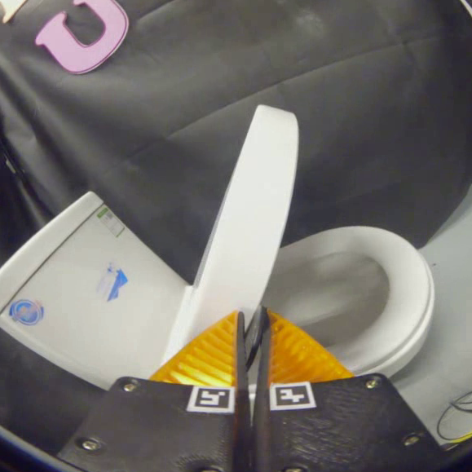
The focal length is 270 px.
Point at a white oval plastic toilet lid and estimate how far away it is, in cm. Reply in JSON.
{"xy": [246, 236], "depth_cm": 13.4}
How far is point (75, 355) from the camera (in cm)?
26.7
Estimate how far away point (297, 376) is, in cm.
8.0
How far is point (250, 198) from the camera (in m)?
0.138
